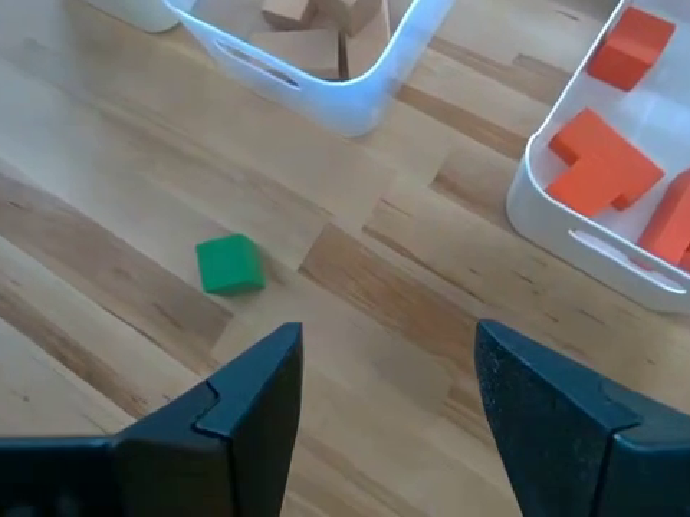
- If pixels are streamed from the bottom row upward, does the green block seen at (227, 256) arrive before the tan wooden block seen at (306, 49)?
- Yes.
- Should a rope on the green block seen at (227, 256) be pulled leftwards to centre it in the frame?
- No.
